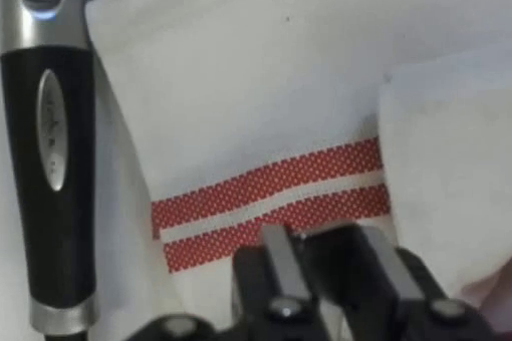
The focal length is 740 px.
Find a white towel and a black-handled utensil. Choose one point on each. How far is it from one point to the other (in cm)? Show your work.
White towel: pixel (345, 43), depth: about 21.1 cm
Black-handled utensil: pixel (55, 164), depth: about 23.2 cm
Difference in the image plane: about 9.3 cm
Depth difference = 23.2 - 21.1 = 2.1 cm
Total distance = sqrt(difference in the image plane^2 + depth difference^2) = sqrt(9.3^2 + 2.1^2) = 9.5 cm
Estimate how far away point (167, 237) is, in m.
0.230
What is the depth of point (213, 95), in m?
0.221
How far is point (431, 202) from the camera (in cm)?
20.8
